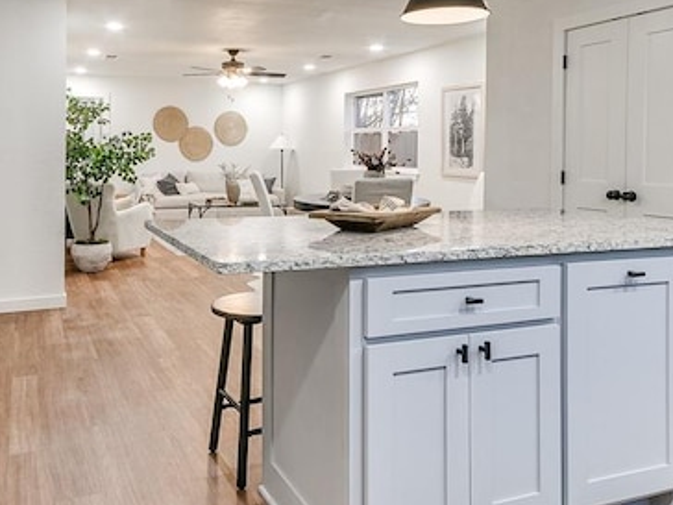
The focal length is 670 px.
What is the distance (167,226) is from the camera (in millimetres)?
2128

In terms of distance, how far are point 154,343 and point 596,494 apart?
2782 millimetres

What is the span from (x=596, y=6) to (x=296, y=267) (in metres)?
3.56

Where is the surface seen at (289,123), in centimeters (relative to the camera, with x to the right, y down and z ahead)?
(-84, -229, 1171)

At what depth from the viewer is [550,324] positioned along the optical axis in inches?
79.9

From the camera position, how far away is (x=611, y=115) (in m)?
4.23

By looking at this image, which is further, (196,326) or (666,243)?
(196,326)

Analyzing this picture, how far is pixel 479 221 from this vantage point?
2.61 m

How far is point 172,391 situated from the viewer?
11.1 feet

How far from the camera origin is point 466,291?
1.89 metres

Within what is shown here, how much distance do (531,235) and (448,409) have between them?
60 cm

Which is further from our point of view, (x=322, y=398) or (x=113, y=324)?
(x=113, y=324)

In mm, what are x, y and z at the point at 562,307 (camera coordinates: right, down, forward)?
(659, 156, 2046)

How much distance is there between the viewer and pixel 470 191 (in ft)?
24.5

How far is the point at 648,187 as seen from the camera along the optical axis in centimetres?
404

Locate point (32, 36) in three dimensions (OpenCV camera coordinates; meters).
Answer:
(-2.15, -1.52, 4.51)

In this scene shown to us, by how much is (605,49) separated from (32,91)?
3856 millimetres

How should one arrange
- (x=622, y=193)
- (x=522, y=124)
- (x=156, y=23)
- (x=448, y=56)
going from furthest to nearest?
(x=448, y=56) > (x=156, y=23) > (x=522, y=124) > (x=622, y=193)

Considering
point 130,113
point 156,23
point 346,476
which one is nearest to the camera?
point 346,476

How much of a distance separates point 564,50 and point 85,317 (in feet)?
12.4

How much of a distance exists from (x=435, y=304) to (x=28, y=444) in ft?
6.10

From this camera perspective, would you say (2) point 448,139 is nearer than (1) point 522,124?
No

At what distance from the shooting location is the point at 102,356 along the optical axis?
3.91 m
